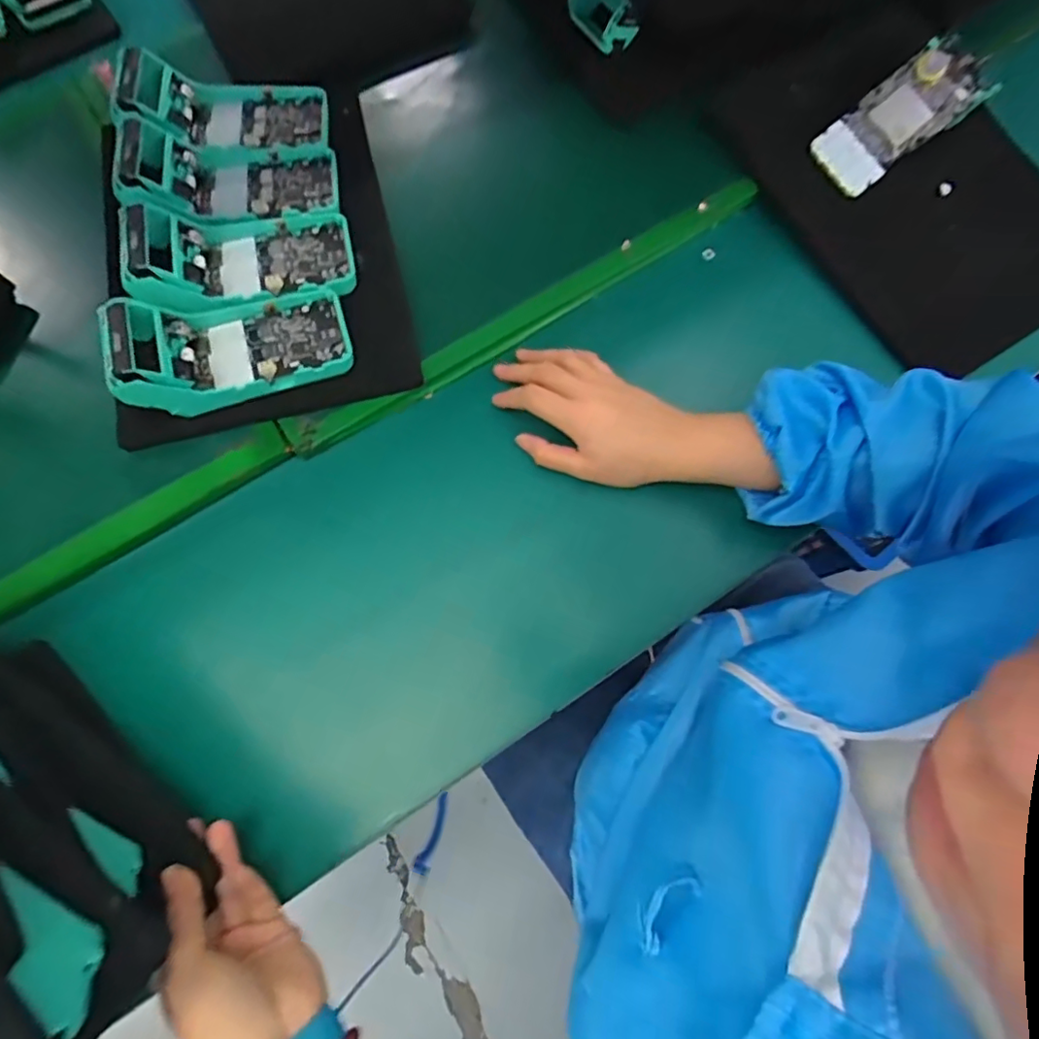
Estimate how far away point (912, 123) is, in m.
0.511
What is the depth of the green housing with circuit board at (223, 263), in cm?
45.7
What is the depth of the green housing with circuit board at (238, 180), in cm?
47.7
